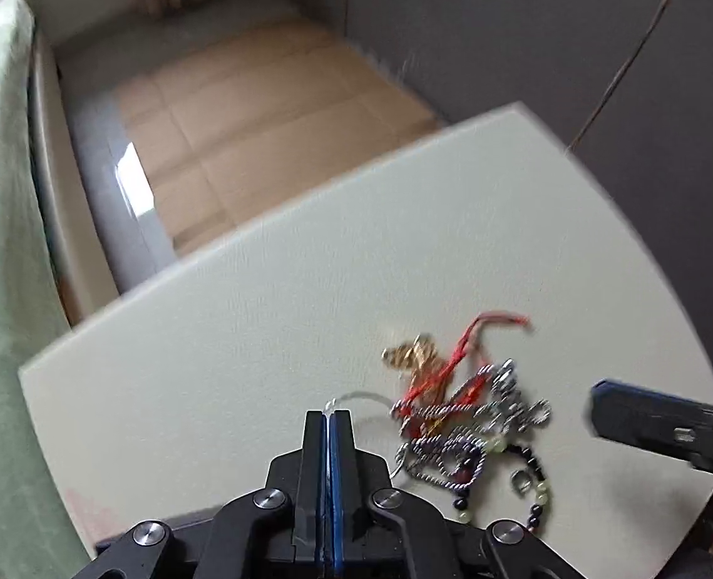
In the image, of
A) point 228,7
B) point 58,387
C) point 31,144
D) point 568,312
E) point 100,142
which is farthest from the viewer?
point 228,7

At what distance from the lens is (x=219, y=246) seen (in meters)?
0.224

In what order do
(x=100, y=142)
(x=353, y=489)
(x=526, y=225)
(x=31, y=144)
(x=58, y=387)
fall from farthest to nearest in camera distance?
(x=100, y=142) → (x=31, y=144) → (x=526, y=225) → (x=58, y=387) → (x=353, y=489)

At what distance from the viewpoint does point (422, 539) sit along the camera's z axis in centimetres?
6.3

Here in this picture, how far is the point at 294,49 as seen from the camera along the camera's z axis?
0.980 meters

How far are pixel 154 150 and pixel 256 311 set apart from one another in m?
0.818

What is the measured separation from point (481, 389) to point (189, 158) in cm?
83.0

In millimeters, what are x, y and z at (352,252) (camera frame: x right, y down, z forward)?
(-2, -22, 229)

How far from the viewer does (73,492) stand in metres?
0.156

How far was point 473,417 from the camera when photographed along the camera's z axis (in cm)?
19.7

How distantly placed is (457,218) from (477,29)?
2.084ft

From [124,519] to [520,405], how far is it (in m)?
0.235

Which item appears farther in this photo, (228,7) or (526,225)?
(228,7)

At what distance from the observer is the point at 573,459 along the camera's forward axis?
19.1cm

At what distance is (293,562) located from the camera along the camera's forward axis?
0.202 ft

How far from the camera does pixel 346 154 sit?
820 millimetres

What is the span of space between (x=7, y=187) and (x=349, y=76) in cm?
87.8

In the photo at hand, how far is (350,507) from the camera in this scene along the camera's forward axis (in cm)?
7.2

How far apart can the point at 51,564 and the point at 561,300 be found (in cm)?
37.3

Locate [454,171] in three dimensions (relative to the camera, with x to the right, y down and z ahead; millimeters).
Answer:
(70, -84, 260)

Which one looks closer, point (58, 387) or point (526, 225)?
point (58, 387)

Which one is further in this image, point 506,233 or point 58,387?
point 506,233

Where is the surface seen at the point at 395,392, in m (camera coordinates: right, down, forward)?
(0.021, 0.055, 0.200)
